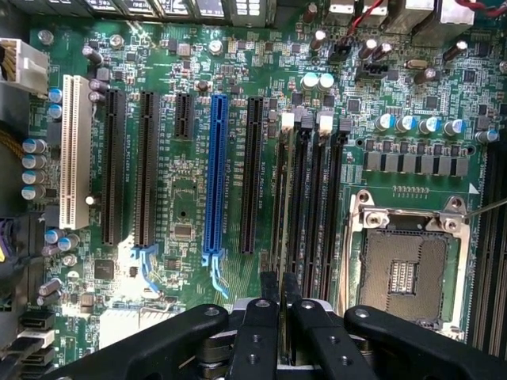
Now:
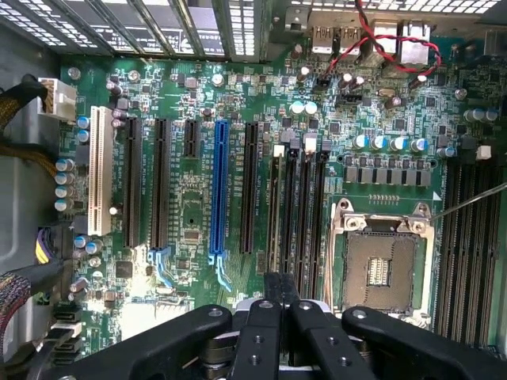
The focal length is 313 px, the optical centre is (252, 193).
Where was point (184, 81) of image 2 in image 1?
[176, 48]
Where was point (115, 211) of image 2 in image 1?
[92, 201]
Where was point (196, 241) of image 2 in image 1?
[189, 238]
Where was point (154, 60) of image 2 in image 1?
[140, 23]
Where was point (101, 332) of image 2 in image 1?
[77, 342]
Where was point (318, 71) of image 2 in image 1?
[336, 38]
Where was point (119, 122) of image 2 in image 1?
[97, 95]
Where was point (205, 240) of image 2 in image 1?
[199, 236]
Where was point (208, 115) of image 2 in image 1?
[204, 88]
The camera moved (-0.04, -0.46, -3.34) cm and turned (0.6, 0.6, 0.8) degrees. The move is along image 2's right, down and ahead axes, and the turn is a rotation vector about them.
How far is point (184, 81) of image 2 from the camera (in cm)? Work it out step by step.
Match in image 1: (176, 48)
Lens distortion: small
Corrected for the turn = (176, 48) rotated by (-0.6, -0.6, -0.8) degrees = (171, 53)
Disparity in y = 53 - 81 = -28 px
Pixels from centre = 53 - 193 = -140 px
Depth = (focal length · move down - pixels from centre · move ahead) / disparity = (313 · (-0.46) - (-140) · (-3.34)) / (-28) = (-143.98 - 467.6) / (-28) = -611.58 / (-28) = 21.8 cm
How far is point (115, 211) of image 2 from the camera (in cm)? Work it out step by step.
Match in image 1: (92, 201)
Lens distortion: small
Corrected for the turn = (92, 201) rotated by (-0.6, -0.6, -0.8) degrees = (88, 207)
Disparity in x = 88 - 115 = -27 px
Pixels from centre = 88 - 252 = -164 px
Depth = (focal length · move right - pixels from centre · move ahead) / disparity = (313 · (-0.04) - (-164) · (-3.34)) / (-27) = (-12.52 - 547.76) / (-27) = -560.28 / (-27) = 20.8 cm
